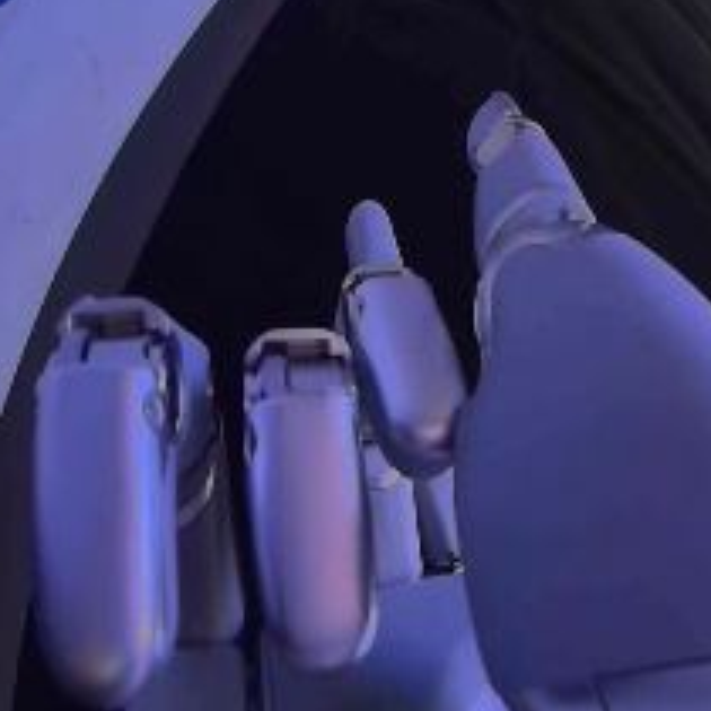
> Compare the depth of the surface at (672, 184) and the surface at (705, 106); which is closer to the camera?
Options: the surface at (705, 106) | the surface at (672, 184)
the surface at (672, 184)
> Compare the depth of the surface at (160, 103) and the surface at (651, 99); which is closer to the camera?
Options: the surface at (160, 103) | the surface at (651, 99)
the surface at (160, 103)
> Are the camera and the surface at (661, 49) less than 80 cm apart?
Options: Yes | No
No
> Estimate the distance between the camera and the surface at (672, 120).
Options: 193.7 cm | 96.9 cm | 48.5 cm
96.9 cm
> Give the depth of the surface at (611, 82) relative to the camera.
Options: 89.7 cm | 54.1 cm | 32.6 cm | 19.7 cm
89.7 cm
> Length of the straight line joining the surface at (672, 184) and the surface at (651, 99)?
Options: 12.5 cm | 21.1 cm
21.1 cm
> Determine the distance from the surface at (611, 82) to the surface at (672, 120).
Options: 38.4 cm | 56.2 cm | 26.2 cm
26.2 cm
